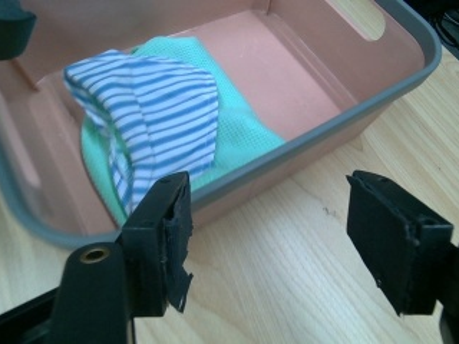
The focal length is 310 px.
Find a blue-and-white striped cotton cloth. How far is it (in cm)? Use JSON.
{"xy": [145, 96], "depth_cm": 22.6}
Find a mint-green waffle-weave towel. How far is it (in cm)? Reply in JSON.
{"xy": [247, 139], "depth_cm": 22.5}
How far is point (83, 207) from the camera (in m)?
0.215
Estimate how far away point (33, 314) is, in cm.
6.2
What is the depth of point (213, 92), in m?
0.235
